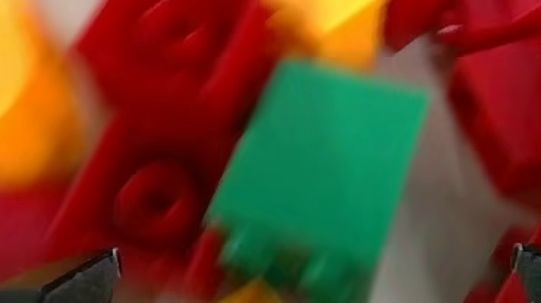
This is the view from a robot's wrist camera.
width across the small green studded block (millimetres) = 31
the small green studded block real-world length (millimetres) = 45
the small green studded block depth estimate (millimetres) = 103
